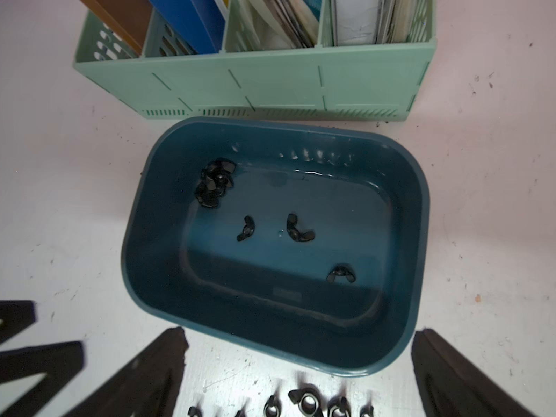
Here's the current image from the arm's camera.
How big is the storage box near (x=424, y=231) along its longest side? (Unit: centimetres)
24.5 centimeters.

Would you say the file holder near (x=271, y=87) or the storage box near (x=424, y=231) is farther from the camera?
The file holder.

